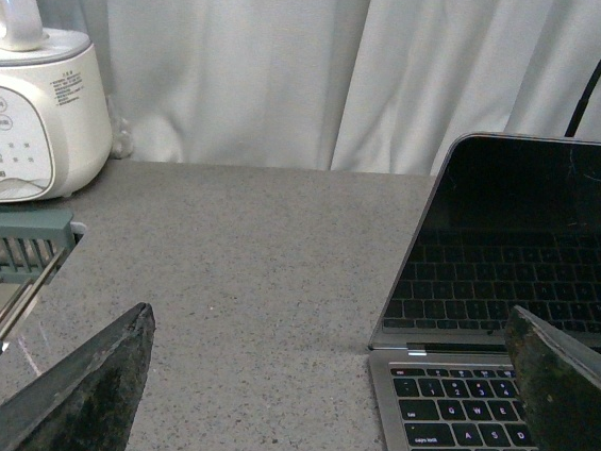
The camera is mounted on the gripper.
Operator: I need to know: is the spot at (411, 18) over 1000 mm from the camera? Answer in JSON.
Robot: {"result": false}
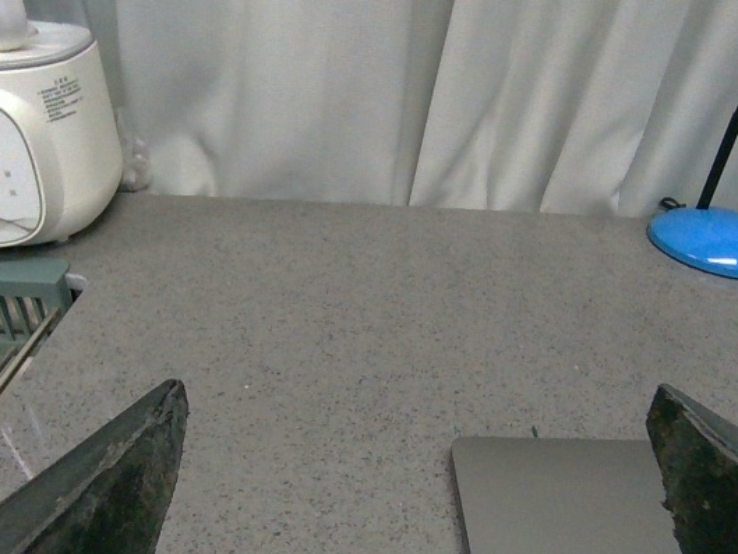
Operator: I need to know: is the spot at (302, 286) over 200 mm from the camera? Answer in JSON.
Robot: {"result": true}
